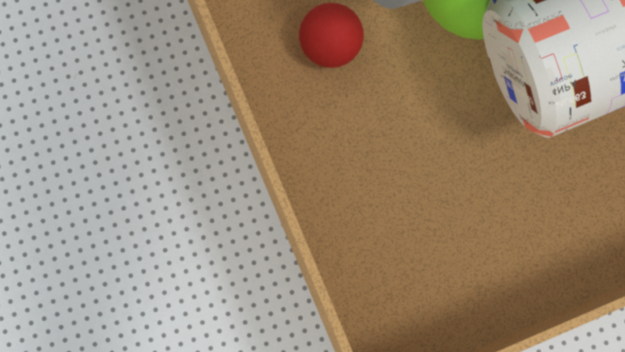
By my estimate, the ball near (331,35) is 72.3 centimetres from the camera.
Looking through the camera, the spot at pixel (486,74) is about 76.1 centimetres away.
Ranking the spot at pixel (571,12) and the spot at pixel (428,102) by depth, the farther comes out as the spot at pixel (428,102).
From the lens, the spot at pixel (404,47) is about 76.3 centimetres away.
